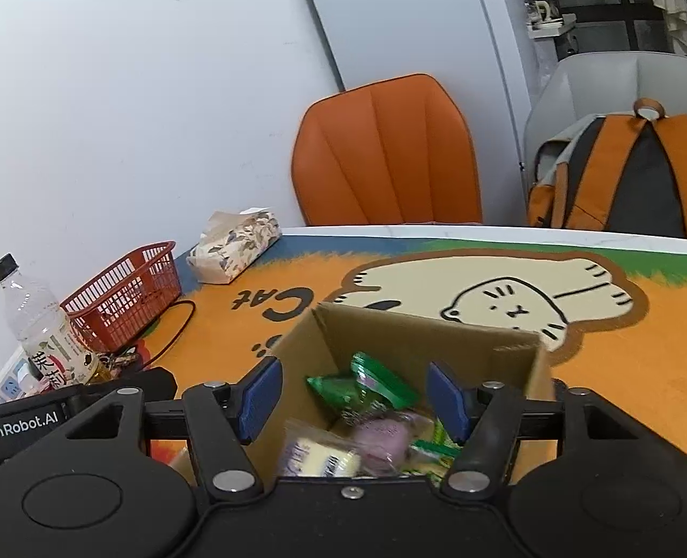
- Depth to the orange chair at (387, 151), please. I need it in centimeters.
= 102.3
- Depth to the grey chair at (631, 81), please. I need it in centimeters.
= 56.1
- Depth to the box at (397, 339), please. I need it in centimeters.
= 24.2
